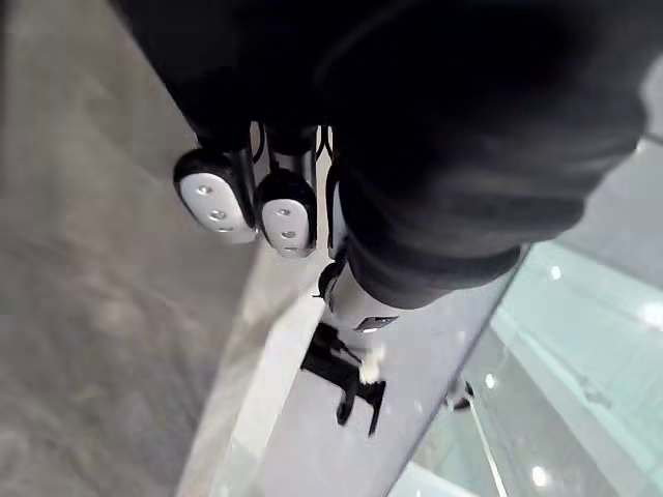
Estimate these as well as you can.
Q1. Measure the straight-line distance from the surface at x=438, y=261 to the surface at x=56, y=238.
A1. 30.3 centimeters

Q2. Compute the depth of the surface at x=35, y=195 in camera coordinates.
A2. 22.9 centimeters

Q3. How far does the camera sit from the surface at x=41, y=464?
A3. 28.3 centimeters

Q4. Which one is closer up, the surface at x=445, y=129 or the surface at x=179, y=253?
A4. The surface at x=445, y=129

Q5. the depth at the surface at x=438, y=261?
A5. 6.6 centimeters

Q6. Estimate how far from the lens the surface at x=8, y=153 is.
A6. 20.7 centimeters

